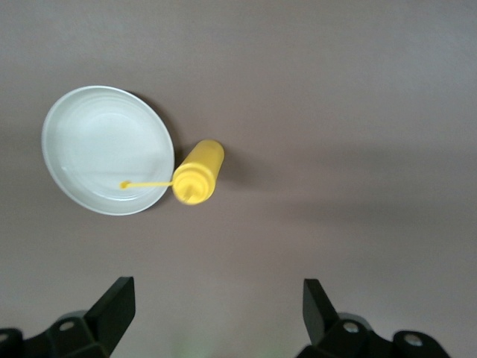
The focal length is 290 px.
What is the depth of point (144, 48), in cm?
40.1
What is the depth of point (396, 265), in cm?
49.6
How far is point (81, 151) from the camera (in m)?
0.447
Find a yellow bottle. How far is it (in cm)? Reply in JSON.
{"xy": [194, 178], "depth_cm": 30.4}
